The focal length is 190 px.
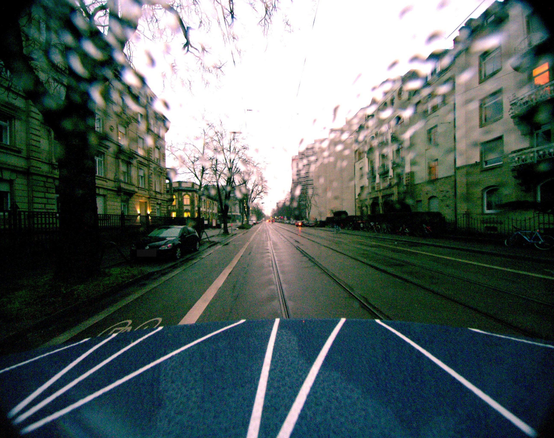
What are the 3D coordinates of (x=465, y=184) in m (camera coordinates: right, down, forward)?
(16.05, -3.16, 16.65)

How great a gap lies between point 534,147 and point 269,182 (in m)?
41.6

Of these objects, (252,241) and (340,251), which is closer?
(340,251)

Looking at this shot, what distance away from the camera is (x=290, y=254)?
363 inches

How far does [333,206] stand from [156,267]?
1915 inches

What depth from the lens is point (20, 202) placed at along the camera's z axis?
38.2ft

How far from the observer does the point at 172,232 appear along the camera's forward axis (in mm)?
9213

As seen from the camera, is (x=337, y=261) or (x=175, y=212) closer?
(x=337, y=261)

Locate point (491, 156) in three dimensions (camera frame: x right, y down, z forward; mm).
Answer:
(16621, -5051, 15180)

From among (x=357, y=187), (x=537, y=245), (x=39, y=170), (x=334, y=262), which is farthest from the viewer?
(x=357, y=187)

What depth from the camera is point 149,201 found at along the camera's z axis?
2442 centimetres

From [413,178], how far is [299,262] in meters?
21.9

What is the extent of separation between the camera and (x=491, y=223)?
1484cm

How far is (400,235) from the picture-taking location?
52.6ft

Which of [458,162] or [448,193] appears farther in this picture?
[448,193]

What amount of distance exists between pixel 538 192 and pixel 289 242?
16.1 metres

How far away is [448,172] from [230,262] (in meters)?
21.8

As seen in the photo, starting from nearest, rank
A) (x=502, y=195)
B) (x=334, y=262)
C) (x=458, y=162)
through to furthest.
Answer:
(x=334, y=262)
(x=502, y=195)
(x=458, y=162)

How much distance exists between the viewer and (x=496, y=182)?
48.1ft

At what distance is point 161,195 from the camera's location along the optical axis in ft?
88.7

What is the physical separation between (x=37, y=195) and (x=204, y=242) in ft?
34.5

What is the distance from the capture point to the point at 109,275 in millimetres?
5655

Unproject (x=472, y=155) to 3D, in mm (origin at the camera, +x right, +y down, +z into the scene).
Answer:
(16286, -5527, 16301)
